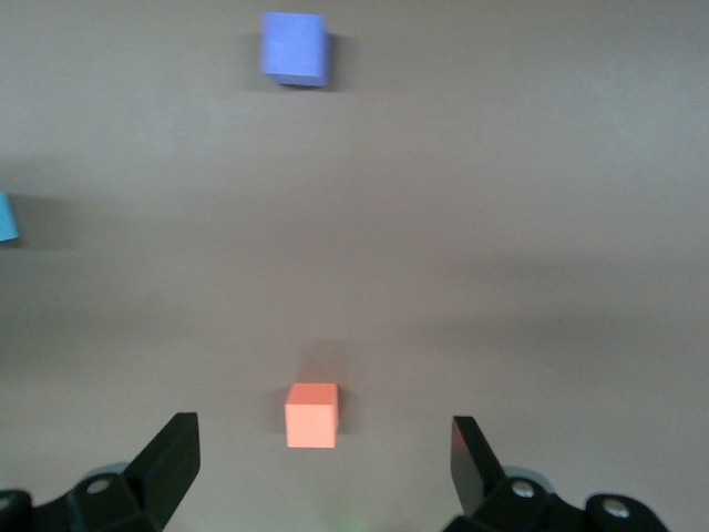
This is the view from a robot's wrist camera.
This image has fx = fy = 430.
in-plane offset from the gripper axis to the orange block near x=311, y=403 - 2 inches to the left, 6 inches down
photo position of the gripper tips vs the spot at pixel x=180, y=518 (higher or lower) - higher
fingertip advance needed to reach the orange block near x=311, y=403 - 15 inches
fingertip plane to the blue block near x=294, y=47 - 13 inches
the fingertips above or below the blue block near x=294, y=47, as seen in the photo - below
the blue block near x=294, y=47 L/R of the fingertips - left
